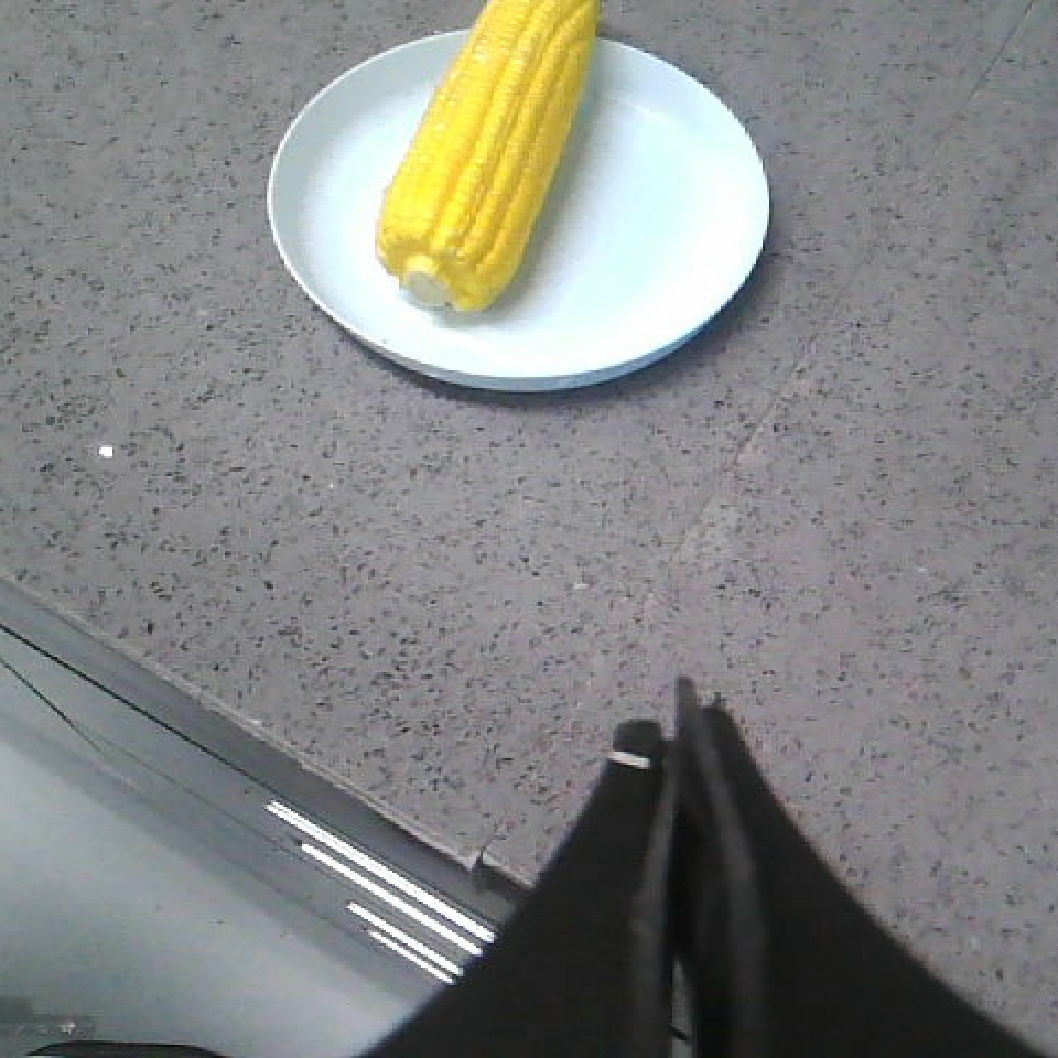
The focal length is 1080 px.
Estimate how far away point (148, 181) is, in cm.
41.9
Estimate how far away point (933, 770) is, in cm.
32.0
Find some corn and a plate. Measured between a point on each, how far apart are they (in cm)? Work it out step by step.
Corn: at (463, 199), depth ~ 36.2 cm
Plate: at (651, 232), depth ~ 42.4 cm
Offset in the image plane ~ 6.2 cm
Depth offset = 42.4 - 36.2 = 6.2 cm
Straight-line distance = sqrt(offset in the image plane**2 + depth offset**2) = sqrt(6.2**2 + 6.2**2) = 8.8 cm
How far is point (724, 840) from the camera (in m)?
0.087
